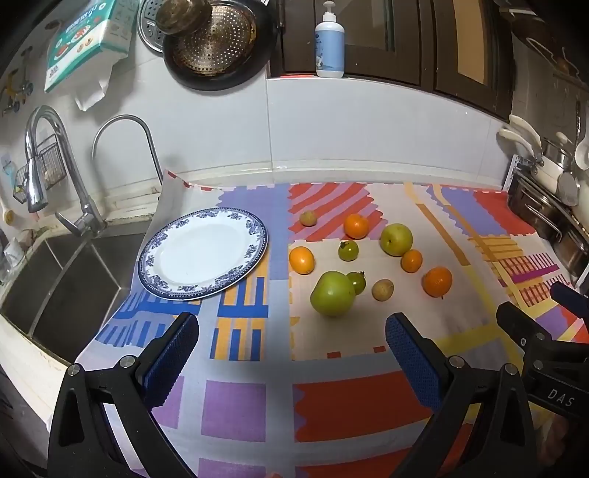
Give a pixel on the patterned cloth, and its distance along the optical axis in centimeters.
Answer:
(236,408), 17.3 centimeters

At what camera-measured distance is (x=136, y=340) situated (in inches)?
8.63

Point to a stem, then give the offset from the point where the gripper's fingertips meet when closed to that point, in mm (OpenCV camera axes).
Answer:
[441, 297], offset (206, 31, 127)

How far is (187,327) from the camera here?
0.09 m

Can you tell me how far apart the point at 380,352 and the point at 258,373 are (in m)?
0.13

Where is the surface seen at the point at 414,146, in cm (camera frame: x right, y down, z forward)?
(29.3, -24.7, 44.2)

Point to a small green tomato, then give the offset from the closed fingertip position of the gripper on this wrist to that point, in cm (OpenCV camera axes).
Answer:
(356, 282), offset (7.8, 0.4, 13.3)

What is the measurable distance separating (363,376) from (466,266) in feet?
0.87

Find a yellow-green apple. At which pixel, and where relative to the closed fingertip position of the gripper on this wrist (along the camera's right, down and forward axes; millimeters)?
(396,239), offset (149, -50, 168)

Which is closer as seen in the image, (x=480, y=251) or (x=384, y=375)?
(x=384, y=375)

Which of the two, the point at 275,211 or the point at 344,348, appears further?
the point at 275,211

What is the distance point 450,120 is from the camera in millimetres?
384

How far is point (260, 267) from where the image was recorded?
0.32m

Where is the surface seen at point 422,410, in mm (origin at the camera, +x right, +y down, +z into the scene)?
(129, 160, 154)

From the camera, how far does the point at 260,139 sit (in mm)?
441

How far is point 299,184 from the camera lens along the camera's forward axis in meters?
0.49

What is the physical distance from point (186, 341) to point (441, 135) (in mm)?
618

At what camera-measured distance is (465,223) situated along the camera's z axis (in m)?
0.39

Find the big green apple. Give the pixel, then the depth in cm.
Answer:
(332, 293), 22.9 cm

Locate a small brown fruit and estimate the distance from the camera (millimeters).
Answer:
(382,289), 252 millimeters

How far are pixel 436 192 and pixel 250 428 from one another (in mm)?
603

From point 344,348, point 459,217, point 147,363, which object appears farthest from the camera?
point 459,217

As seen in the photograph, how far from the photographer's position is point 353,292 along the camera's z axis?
0.787 feet
